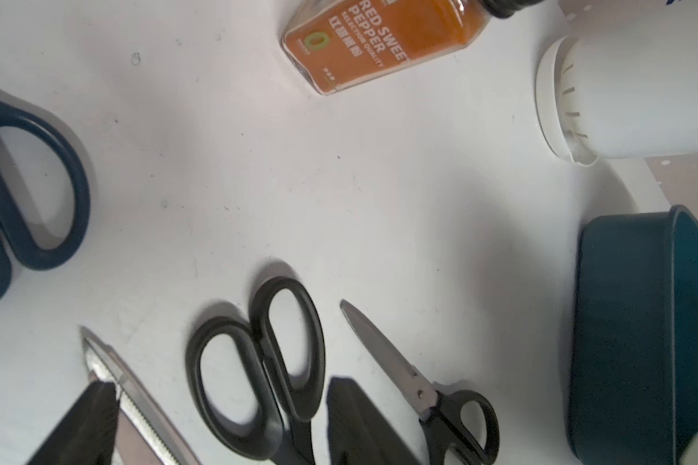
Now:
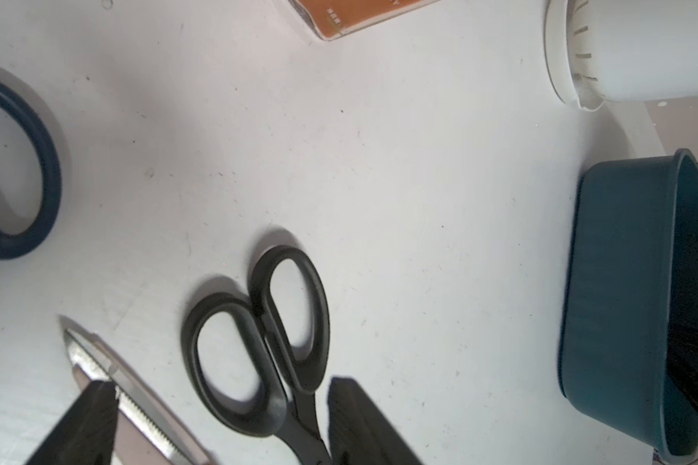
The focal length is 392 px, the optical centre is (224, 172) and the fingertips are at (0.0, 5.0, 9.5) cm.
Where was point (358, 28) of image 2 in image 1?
[350, 85]
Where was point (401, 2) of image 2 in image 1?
[385, 65]
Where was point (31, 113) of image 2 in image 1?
[70, 149]
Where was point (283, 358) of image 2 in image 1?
[280, 384]
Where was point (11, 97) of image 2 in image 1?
[56, 135]
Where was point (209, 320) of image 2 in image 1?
[212, 341]
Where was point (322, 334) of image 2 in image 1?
[318, 364]
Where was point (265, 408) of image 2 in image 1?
[262, 431]
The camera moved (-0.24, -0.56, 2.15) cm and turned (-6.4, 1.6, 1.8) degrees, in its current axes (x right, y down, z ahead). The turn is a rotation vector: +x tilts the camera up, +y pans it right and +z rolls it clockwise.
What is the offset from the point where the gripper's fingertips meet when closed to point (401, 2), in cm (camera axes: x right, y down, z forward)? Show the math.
Same point in image 1: (385, 65)
Lens distortion: small
Corrected for the turn = (385, 65) rotated by (6.4, -1.6, -1.8) degrees = (374, 13)
Disparity in x = 374 - 401 = -27 px
Pixels from centre = 374 - 224 = 150 px
Depth = (focal length * move right - pixels from centre * move ahead) / disparity = (392 * (-0.24) - 150 * 2.15) / (-27) = (-94.08 - 322.5) / (-27) = -416.58 / (-27) = 15.4 cm
Right of the camera: about 7.0 cm
Down from the camera: about -6.3 cm
Offset = (right, down, depth) - fingertips = (7.0, -6.3, 15.4) - (0.0, 5.0, 9.5) = (7.0, -11.3, 5.9) cm
Is that point where the fingertips would close? no
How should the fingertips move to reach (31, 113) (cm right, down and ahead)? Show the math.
Same point in image 1: (70, 149)
Lens distortion: small
Corrected for the turn = (70, 149) rotated by (6.4, -1.6, -1.8) degrees = (54, 109)
Disparity in x = 54 - 31 = 23 px
Pixels from centre = 54 - 224 = -170 px
Depth = (focal length * move right - pixels from centre * move ahead) / disparity = (392 * (-0.24) - (-170) * 2.15) / 23 = (-94.08 - (-365.5)) / 23 = 271.42 / 23 = 11.8 cm
Right of the camera = (x - centre x) * depth / focal length = (31 - 224) * 11.8 / 392 = -5.8 cm
Down from the camera = (y - centre y) * depth / focal length = (113 - 172) * 11.8 / 392 = -1.8 cm
Offset = (right, down, depth) - fingertips = (-5.8, -1.8, 11.8) - (0.0, 5.0, 9.5) = (-5.8, -6.8, 2.3) cm
Is that point where the fingertips would close? no
